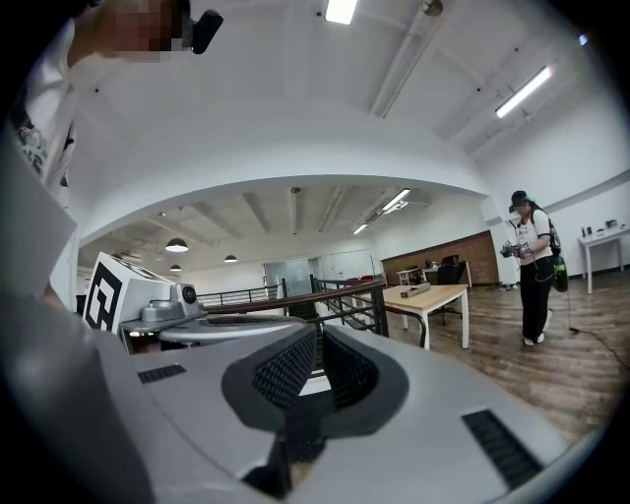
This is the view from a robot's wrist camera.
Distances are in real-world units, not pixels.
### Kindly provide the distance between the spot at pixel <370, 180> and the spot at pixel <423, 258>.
4.519 meters

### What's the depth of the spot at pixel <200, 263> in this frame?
6.042 meters

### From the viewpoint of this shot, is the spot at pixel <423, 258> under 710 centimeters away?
Yes

